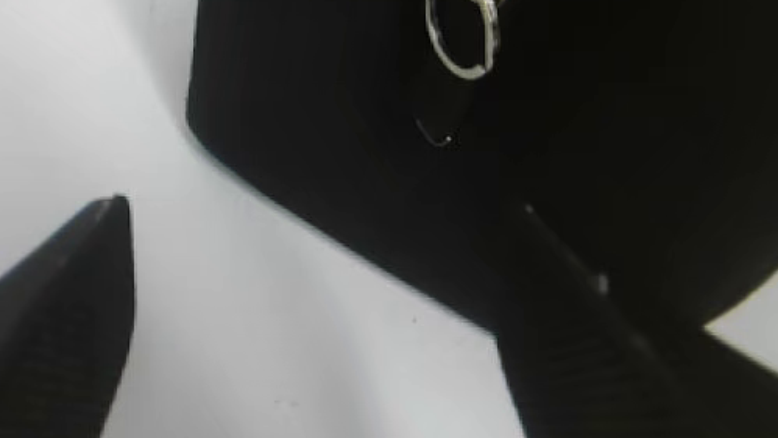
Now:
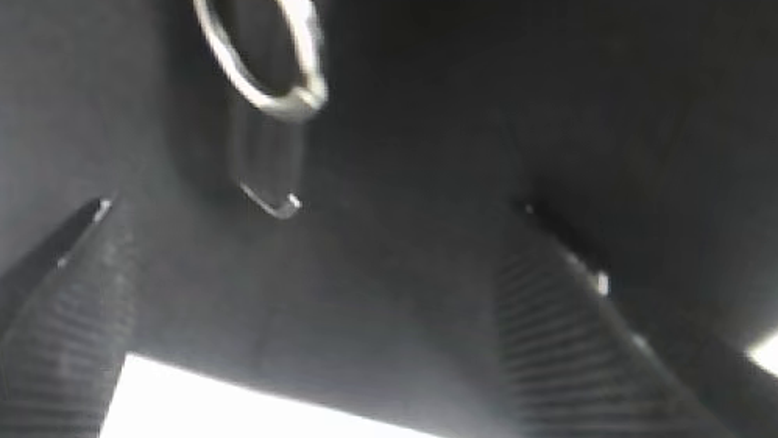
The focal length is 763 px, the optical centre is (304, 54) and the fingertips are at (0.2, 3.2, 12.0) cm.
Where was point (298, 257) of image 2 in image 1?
[429, 186]
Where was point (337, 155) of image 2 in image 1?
[473, 125]
